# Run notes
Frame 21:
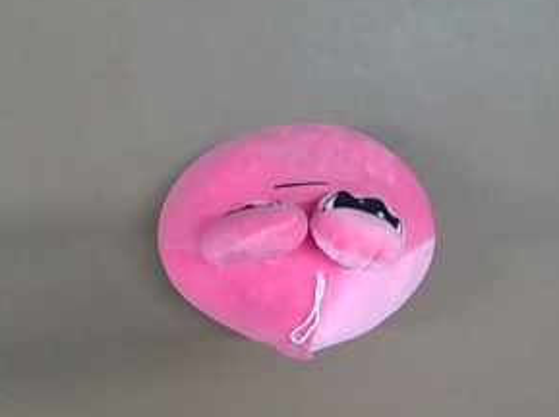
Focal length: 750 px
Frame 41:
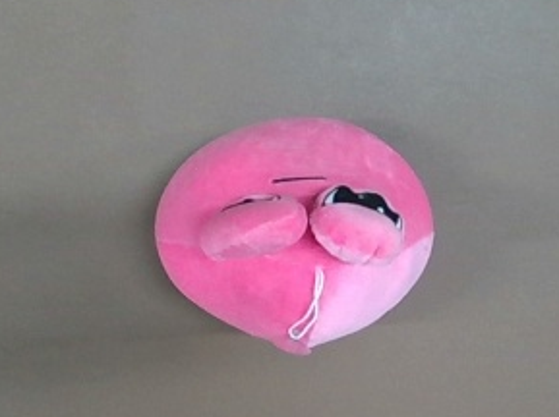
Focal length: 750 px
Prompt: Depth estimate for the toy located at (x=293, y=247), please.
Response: 437 millimetres.

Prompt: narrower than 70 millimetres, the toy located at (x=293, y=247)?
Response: Nope.

